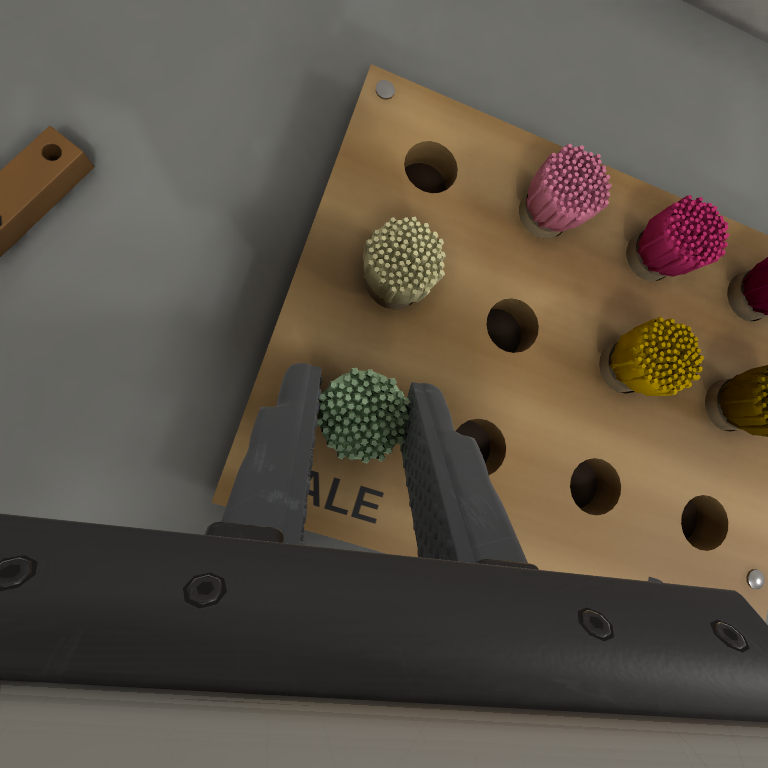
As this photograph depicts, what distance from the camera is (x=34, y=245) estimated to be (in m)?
0.186

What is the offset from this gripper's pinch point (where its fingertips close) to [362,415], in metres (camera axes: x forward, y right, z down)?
(-0.014, 0.001, 0.004)

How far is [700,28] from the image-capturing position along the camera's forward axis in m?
0.255

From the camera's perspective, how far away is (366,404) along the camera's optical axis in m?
0.136

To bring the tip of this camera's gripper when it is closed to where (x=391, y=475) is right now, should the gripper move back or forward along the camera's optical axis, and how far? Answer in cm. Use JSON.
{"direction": "forward", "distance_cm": 2.3}

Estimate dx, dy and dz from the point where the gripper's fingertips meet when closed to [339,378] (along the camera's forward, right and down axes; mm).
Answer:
(-14, -6, -7)

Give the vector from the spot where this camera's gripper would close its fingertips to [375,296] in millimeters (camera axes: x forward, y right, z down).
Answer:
(26, 4, -39)

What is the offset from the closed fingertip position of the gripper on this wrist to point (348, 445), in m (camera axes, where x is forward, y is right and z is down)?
(-0.016, -0.003, 0.013)

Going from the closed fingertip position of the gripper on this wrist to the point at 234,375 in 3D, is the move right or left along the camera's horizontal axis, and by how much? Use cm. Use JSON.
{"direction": "left", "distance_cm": 5.5}

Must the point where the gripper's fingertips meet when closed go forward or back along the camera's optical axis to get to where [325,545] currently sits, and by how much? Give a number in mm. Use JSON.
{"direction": "forward", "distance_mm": 40}

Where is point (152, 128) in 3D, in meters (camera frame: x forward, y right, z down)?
(0.199, -0.099, -0.109)

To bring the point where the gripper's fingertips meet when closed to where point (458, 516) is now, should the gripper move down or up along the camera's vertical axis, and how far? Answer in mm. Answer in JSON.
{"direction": "down", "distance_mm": 22}

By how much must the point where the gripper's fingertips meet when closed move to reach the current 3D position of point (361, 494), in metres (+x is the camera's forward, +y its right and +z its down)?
(0.020, -0.001, 0.036)

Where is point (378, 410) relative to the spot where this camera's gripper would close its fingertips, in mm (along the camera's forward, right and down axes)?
(-15, 6, 2)

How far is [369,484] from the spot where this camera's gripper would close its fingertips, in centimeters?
3.9

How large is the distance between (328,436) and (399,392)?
0.025 meters

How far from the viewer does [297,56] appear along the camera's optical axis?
21.3 cm

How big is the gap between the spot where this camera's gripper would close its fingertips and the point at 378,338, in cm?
3.7

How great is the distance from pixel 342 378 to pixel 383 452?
1.00 inches

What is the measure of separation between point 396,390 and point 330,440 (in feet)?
0.081
